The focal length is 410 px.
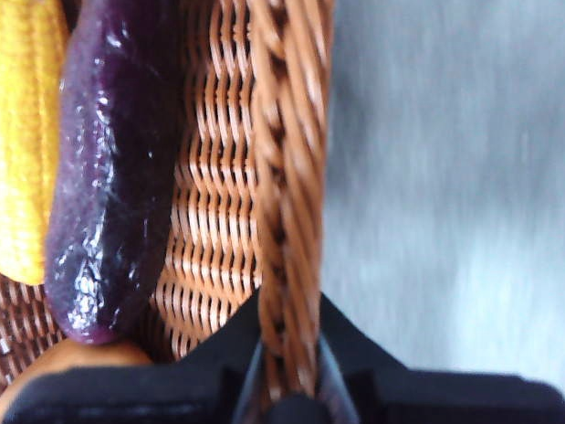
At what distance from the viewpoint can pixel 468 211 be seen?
148 mm

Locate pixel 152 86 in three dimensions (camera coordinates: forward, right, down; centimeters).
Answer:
(12.4, -3.9, -3.7)

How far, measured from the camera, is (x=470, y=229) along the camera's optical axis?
0.490 ft

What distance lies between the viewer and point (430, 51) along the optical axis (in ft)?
0.47

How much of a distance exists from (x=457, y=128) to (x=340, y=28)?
57 millimetres

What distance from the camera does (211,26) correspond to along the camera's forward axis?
5.42 inches

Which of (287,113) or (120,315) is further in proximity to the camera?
(120,315)

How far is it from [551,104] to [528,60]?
0.63 inches

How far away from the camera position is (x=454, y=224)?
0.498ft

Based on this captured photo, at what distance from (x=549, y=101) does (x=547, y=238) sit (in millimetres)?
46

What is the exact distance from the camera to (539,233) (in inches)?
5.49

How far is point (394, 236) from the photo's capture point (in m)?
0.16

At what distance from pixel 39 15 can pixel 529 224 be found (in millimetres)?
175

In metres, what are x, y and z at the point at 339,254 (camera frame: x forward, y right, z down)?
(0.176, 0.024, 0.018)

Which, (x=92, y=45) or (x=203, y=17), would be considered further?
(x=203, y=17)

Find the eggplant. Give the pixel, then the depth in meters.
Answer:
[108,174], 0.123 meters

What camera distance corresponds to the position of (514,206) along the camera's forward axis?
0.14 metres
